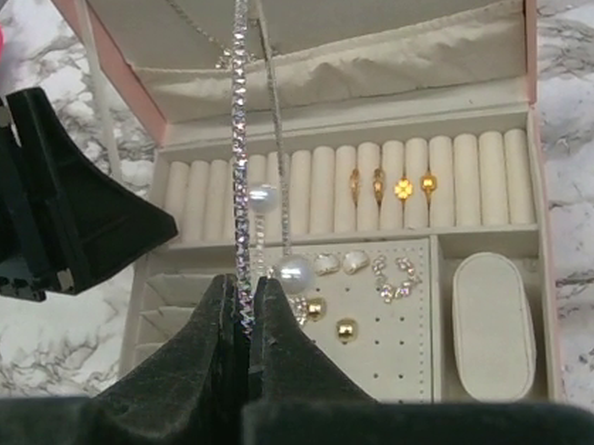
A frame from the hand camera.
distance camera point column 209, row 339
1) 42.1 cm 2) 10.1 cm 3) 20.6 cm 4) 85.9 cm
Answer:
2)
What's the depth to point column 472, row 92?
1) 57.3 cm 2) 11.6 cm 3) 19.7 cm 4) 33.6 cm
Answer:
4)
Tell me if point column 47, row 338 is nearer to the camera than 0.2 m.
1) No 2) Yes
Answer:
1)
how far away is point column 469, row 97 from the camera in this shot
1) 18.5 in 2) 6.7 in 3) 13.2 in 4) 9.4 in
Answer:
3)
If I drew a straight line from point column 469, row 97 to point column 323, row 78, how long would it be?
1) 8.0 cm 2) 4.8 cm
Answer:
1)
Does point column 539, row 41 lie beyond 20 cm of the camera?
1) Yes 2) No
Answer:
1)
